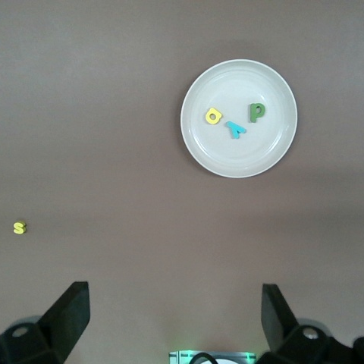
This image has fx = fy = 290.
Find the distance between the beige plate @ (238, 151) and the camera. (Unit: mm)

It's roughly 528 millimeters from the lens.

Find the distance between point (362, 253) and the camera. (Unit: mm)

It's roughly 563 millimeters from the lens.

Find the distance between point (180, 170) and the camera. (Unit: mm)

It's roughly 552 millimeters from the lens.

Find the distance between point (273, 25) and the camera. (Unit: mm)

It's roughly 476 millimeters from the lens.

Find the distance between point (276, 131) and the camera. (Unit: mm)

It's roughly 510 millimeters from the lens.

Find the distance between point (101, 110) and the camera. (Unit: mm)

It's roughly 535 millimeters from the lens.

